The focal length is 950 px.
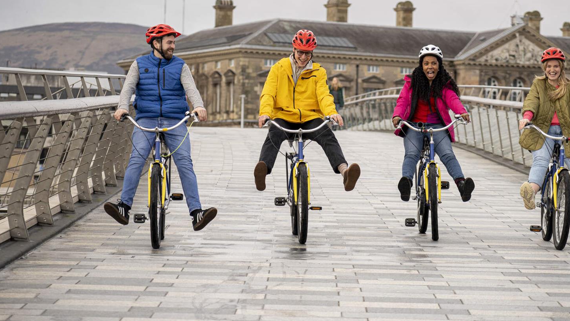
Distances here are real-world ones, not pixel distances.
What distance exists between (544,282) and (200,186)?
6.43 metres

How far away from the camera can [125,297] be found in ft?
19.3

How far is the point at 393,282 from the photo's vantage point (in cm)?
646

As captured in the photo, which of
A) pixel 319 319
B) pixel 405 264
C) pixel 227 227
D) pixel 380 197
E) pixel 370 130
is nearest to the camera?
pixel 319 319

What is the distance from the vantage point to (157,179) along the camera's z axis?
744 cm

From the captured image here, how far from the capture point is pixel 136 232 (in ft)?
28.2

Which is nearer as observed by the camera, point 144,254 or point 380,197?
point 144,254

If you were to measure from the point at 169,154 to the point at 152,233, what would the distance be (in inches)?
25.5

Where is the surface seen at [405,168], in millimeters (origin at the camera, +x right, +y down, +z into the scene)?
(1106, 70, 8684)

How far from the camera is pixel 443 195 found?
12053mm

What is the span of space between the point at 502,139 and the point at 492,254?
10217mm

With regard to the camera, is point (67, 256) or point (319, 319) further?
point (67, 256)

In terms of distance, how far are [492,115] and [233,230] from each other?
10880 mm

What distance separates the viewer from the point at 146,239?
26.9ft

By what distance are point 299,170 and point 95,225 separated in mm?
2269

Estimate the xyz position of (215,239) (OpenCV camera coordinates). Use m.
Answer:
(-0.60, 0.68, 8.24)

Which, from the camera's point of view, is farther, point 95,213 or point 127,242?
point 95,213

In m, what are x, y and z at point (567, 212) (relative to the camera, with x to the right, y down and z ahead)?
(2.28, 0.42, 7.61)

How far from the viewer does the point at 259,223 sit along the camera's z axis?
9238 mm

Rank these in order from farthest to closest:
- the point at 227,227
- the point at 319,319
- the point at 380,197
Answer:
the point at 380,197, the point at 227,227, the point at 319,319

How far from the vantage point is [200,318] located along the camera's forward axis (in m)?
5.38

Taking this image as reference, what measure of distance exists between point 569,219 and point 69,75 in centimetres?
506

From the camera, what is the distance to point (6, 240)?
760 centimetres
